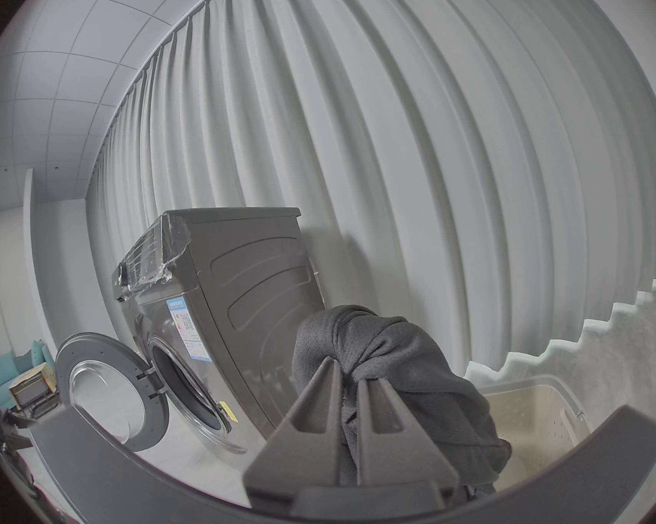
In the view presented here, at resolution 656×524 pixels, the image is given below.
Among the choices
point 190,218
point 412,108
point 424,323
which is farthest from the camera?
point 424,323

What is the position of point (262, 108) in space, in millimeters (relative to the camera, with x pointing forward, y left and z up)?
(747, 314, 695)

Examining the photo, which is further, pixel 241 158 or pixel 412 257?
pixel 241 158

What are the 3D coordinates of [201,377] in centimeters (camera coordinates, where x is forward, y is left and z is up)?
(31.9, 24.4, -22.3)

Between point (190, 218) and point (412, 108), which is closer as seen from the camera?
point (190, 218)

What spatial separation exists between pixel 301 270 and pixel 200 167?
902 mm

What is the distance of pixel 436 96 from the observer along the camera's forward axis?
1.526 ft

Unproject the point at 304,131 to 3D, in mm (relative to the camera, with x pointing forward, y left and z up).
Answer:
(713, 102, 526)

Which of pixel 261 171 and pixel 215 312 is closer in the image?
pixel 215 312

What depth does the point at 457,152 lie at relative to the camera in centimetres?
50.9

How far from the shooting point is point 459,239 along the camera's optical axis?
1.968 feet

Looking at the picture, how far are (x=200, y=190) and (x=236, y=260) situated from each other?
860 millimetres

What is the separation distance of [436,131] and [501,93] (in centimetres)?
29.0

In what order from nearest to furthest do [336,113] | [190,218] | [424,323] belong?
1. [190,218]
2. [336,113]
3. [424,323]

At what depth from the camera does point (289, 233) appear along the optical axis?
0.544 metres

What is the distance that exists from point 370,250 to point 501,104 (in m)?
0.699

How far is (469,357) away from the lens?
25.92 inches

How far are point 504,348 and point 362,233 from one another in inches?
28.82

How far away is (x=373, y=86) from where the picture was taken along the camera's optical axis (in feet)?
1.773

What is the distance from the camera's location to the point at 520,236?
19.74 inches

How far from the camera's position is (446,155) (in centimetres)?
53.8

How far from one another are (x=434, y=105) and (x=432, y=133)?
0.318 feet

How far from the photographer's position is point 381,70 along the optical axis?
49.5 centimetres
